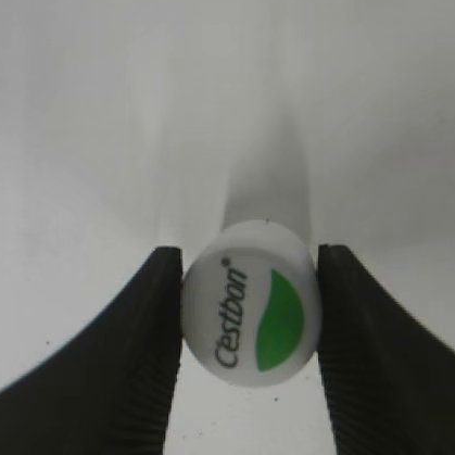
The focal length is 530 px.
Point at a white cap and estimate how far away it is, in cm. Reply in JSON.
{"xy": [250, 291], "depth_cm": 10.9}
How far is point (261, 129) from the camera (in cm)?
13.1
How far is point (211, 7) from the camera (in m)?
0.127
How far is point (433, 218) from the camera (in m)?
0.135
